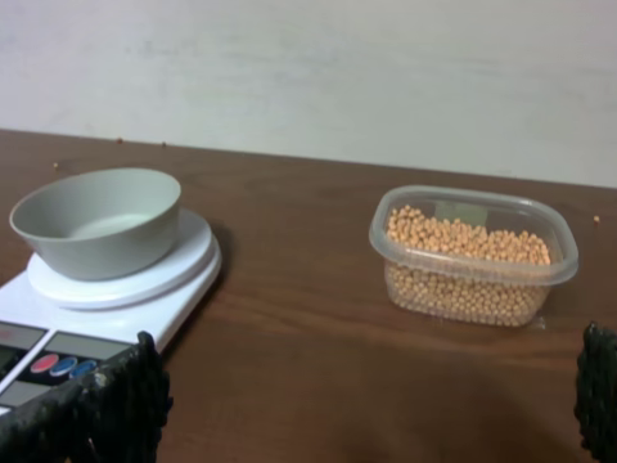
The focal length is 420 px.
The straight-line distance between the gripper tips and the bowl at x=98, y=220 is 366 mm.
The separation between the fingertips and the white scale at x=54, y=323 measures 301 mm.
